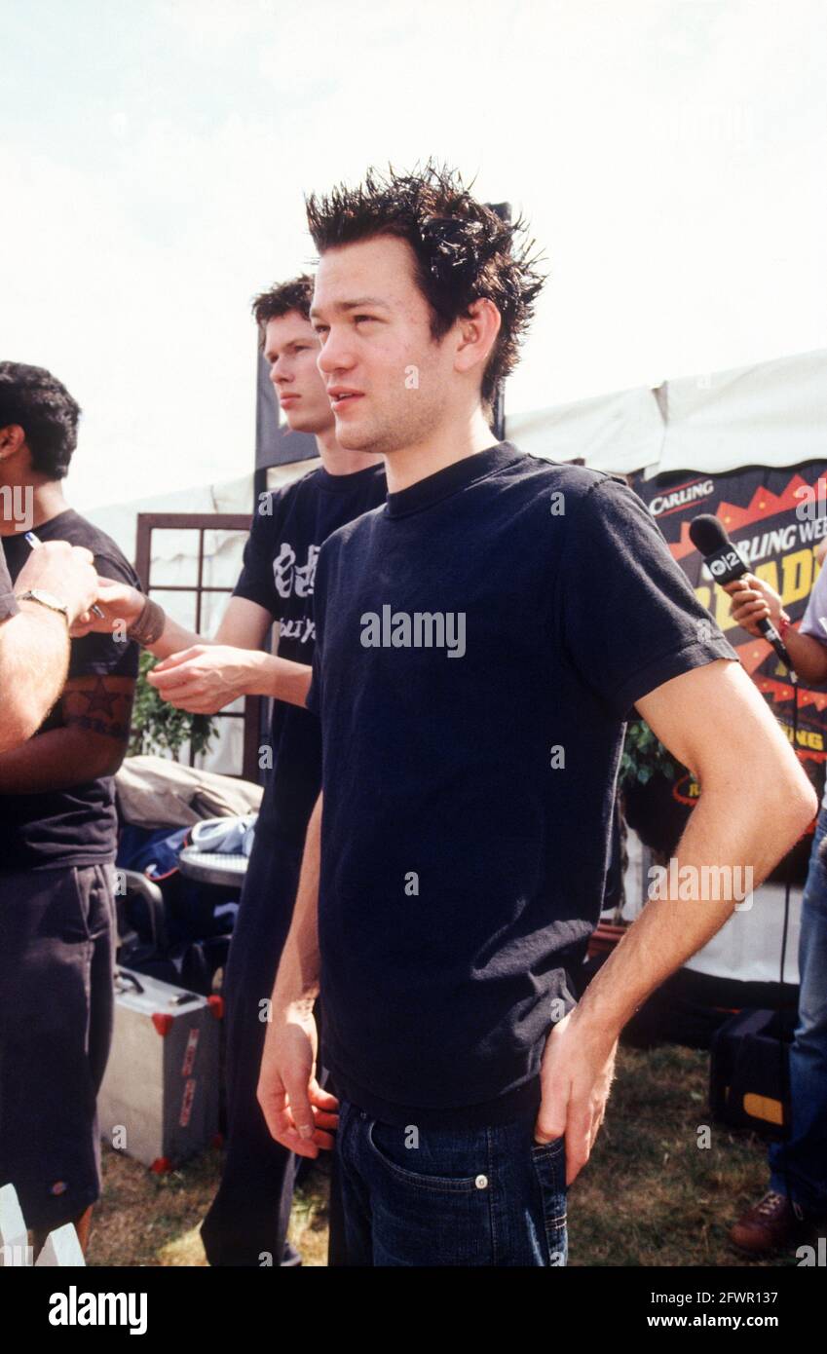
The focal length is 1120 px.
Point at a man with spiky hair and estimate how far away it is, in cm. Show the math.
Pixel: (478, 759)
Opposite edges: (454, 173), (486, 1262)
Span in pixels = sqrt((486 - 454)**2 + (1262 - 173)**2) = 1089 px
Physical span ~ 96.8 cm
Distance = focal length * physical span / span in pixels = 1120 * 96.8 / 1089 = 99.6 cm
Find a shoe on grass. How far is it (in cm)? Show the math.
Pixel: (767, 1225)
Opposite edges: (733, 1245), (793, 1209)
Span in pixels = sqrt((793 - 733)**2 + (1245 - 1209)**2) = 70 px
Physical span ~ 11.4 cm
Distance = focal length * physical span / span in pixels = 1120 * 11.4 / 70 = 182.4 cm
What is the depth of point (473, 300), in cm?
117.2
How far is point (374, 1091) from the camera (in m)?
1.001
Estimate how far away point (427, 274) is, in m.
1.164
